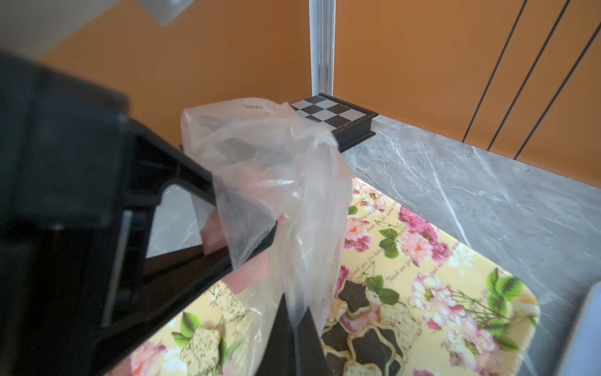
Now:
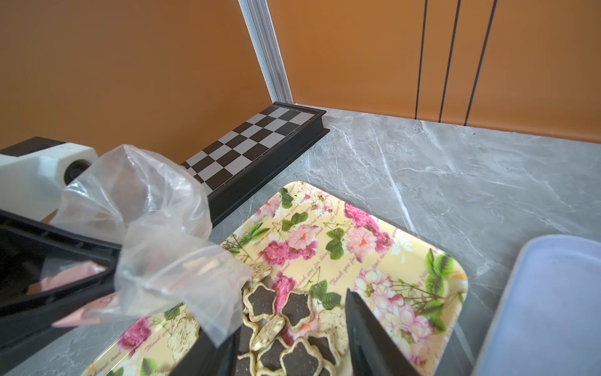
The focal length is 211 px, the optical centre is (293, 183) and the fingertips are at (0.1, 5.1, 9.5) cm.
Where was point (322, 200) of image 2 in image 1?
[374, 198]
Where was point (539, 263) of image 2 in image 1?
out of view
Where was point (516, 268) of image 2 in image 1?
[589, 306]
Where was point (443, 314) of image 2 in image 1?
[510, 333]
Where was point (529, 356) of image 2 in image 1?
out of view
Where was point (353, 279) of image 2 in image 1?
[410, 280]
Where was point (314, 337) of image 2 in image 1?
[380, 328]
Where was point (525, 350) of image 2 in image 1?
out of view
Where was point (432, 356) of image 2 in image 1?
[505, 370]
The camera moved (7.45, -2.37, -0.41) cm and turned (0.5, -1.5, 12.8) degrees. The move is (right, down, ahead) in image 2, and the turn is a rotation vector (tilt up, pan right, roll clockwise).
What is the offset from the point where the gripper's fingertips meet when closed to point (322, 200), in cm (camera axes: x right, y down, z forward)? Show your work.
In image 1: (374, 198)
Lens distortion: small
Without the rotation = (374, 198) rotated by (-0.5, 1.5, -12.8) degrees = (382, 181)
Parallax in x = 382 - 322 = 60 px
Pixels from centre = 382 - 293 = 89 px
Depth = (focal length * move right - pixels from centre * move ahead) / parallax = (211 * 7.45 - 89 * (-0.41)) / 60 = (1571.95 - (-36.49)) / 60 = 1608.44 / 60 = 26.8 cm
Right of the camera: about 3.6 cm
Down from the camera: about 1.9 cm
From the fingertips = (right, down, depth) - fingertips = (3.6, 1.9, 26.8) - (0.1, 5.1, 9.5) = (3.5, -3.2, 17.3) cm
Between the fingers? no
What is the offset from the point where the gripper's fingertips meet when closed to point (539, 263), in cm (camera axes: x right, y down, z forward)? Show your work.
In image 1: out of view, so can't triangulate
Estimated depth: about 16.0 cm
Right of the camera: about 18.7 cm
Down from the camera: about 5.7 cm
From the fingertips = (right, down, depth) - fingertips = (18.7, 5.7, 16.0) - (0.1, 5.1, 9.5) = (18.6, 0.6, 6.5) cm
Between the fingers? no
